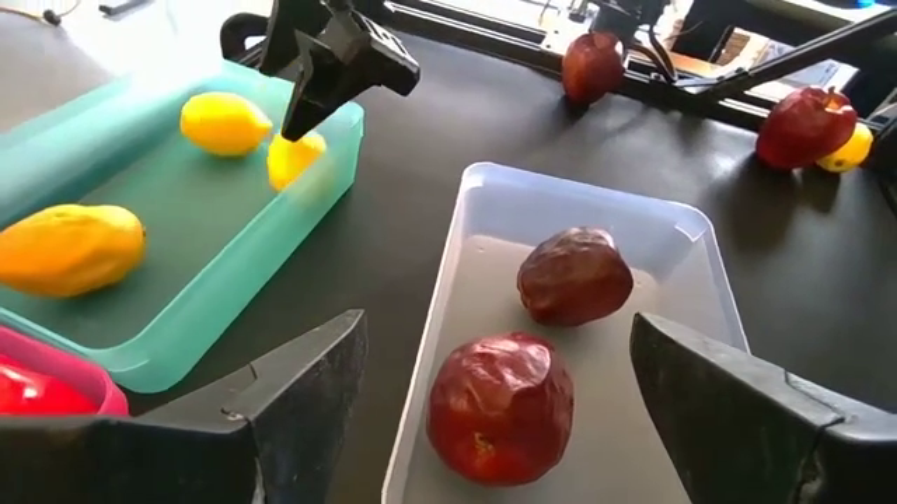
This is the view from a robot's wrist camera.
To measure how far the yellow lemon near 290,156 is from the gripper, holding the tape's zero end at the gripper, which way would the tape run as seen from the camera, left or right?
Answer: Left
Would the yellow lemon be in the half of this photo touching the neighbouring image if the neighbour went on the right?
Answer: No
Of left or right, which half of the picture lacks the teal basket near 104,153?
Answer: Right
